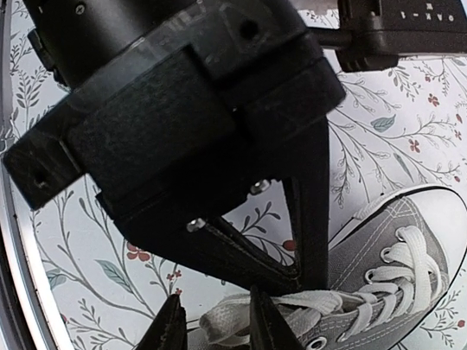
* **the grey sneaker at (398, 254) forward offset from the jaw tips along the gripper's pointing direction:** 1.1 in
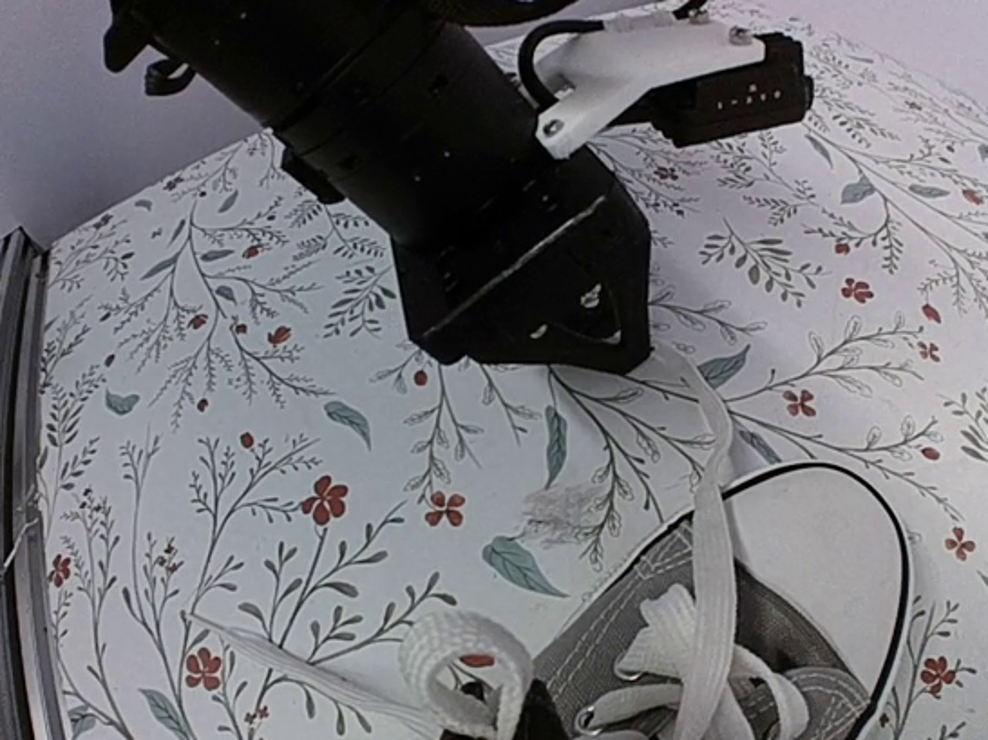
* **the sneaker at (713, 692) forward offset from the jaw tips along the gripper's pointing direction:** 0.3 in
